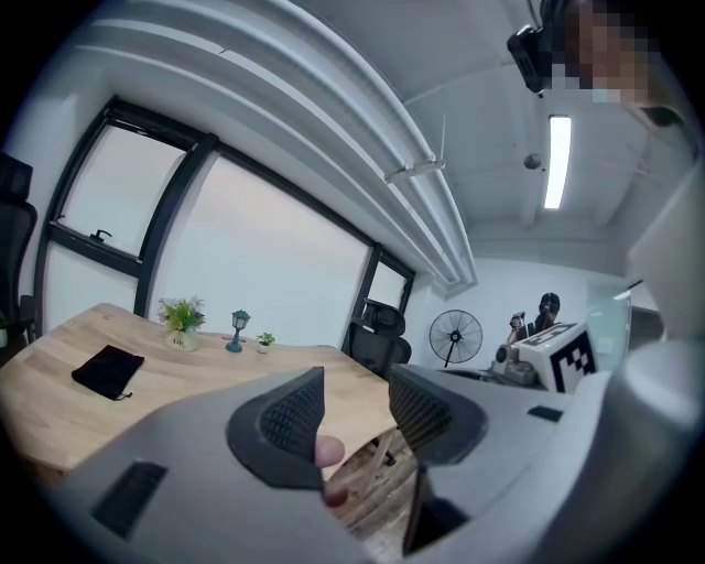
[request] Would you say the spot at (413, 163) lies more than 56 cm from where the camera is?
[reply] yes
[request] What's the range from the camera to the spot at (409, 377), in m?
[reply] 0.091 m
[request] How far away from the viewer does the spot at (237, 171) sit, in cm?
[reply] 83.8 cm
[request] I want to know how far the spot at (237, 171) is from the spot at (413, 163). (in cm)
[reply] 113.7 cm
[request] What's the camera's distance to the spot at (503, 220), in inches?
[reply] 90.6 in
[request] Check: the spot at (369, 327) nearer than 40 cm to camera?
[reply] no
